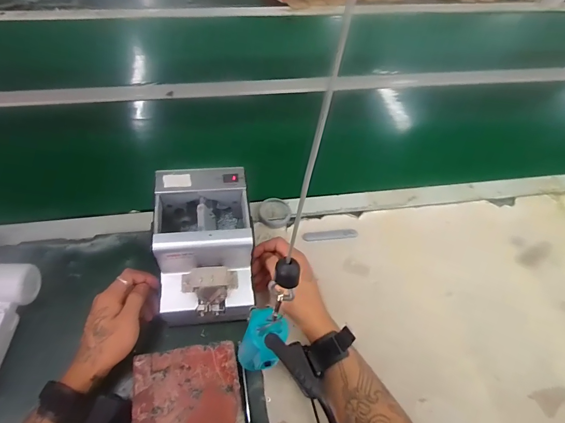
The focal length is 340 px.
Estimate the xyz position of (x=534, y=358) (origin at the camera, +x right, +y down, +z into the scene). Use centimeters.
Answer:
(37.0, 21.8, 54.2)

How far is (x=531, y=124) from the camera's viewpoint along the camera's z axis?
1.23 m

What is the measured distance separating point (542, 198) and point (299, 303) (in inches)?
22.34

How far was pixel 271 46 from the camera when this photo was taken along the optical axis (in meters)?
1.58

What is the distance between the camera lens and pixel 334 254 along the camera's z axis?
1.943ft

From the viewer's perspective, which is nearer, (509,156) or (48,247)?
(48,247)

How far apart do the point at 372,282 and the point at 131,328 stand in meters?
0.37

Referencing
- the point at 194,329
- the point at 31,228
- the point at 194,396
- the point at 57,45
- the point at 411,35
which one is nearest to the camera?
the point at 194,396

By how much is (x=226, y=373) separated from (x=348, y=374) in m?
0.15

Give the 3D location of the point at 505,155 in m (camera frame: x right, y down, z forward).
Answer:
(0.806, -0.203, 1.328)

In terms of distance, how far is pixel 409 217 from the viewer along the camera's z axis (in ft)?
2.06

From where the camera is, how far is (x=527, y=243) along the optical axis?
2.116 feet

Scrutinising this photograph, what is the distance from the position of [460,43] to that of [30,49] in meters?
1.76

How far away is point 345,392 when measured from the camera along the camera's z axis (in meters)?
0.43

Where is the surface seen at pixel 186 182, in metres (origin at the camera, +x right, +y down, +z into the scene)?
(-0.131, -0.039, 0.452)

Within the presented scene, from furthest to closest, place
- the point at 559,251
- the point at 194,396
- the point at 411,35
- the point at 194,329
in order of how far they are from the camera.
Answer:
the point at 411,35 → the point at 559,251 → the point at 194,329 → the point at 194,396

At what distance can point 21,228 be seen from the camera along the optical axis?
54.6 centimetres

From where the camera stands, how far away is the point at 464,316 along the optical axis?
21.89 inches

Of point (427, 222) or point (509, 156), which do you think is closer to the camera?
point (427, 222)

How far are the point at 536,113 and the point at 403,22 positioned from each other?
2.531 ft

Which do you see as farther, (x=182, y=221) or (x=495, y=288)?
(x=495, y=288)

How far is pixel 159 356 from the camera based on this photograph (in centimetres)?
42.8

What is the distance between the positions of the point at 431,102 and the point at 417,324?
1.12 m
